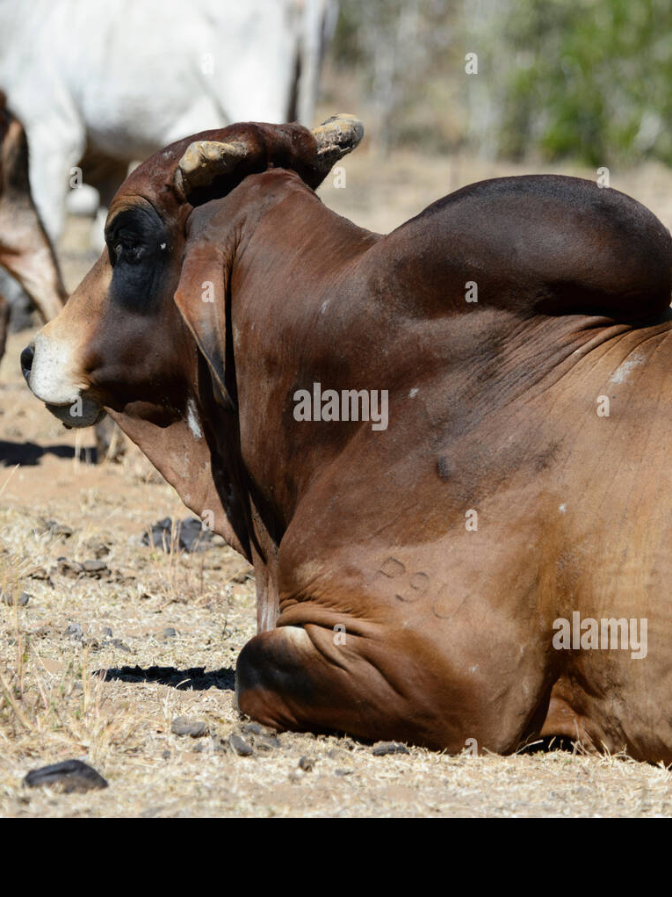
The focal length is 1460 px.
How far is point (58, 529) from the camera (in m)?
5.348
